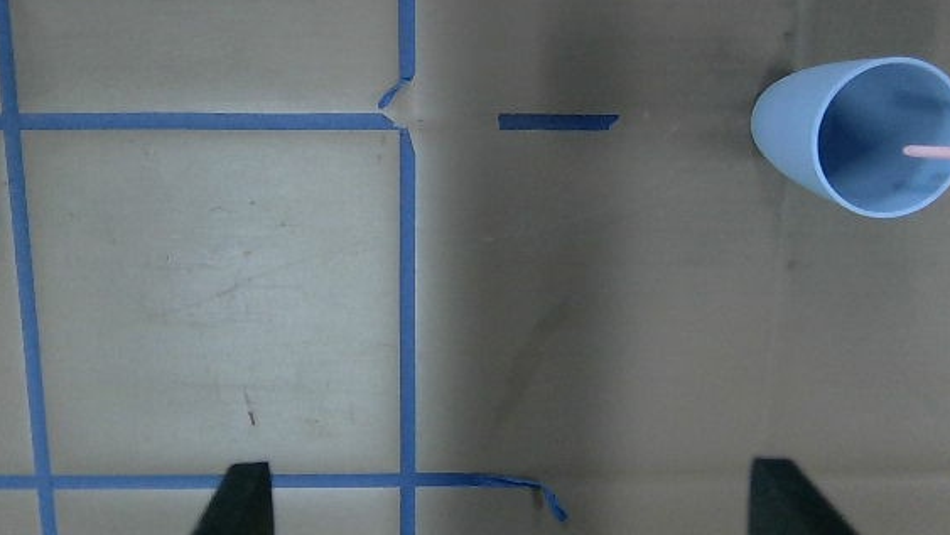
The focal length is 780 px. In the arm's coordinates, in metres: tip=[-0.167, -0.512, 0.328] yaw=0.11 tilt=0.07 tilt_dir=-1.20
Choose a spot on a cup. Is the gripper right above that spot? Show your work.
Cup: pixel (824, 103)
Where the gripper would land: (464, 185)
Gap right in the picture ≈ 0.171 m
Gap up in the picture ≈ 0.058 m
Picture right, in the arm's axes = (cos(yaw), sin(yaw)) = (cos(0.11), sin(0.11)) = (0.994, 0.110)
Picture up, in the arm's axes = (-sin(yaw), cos(yaw)) = (-0.110, 0.994)
Move = gap right × picture right + gap up × picture up = 0.171 × (0.994, 0.110) + 0.058 × (-0.110, 0.994) = (0.164, 0.076) m
Target = tip + move = (-0.167, -0.512) + (0.164, 0.076) = (-0.003, -0.436) m
Distance to move = √(0.164² + 0.076²) = 0.181 m
Lined up (within 0.02 m)? 0.181 ≥ 0.02, so no
